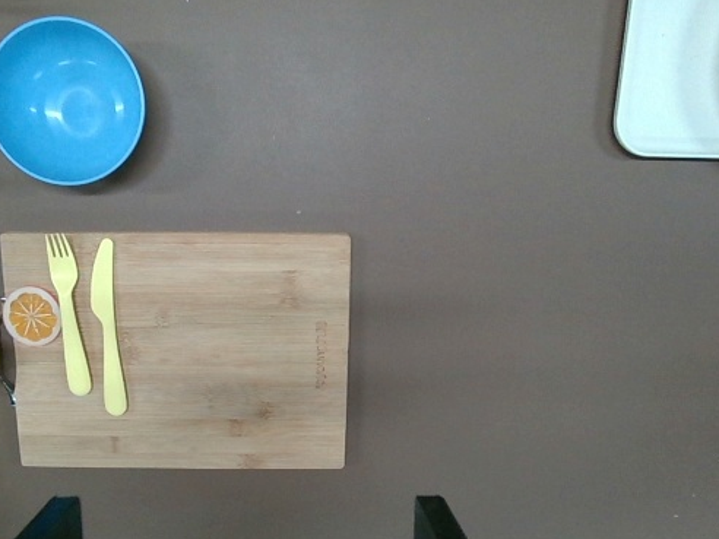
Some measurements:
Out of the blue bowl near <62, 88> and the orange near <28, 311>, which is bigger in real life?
The blue bowl

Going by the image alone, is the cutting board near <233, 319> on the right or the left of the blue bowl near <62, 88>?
Right

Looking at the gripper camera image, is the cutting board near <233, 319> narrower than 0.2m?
No

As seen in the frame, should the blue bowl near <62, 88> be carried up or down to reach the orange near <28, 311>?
Down

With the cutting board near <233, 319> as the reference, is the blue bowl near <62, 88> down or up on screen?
Up

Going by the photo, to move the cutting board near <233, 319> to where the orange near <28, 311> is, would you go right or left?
Left

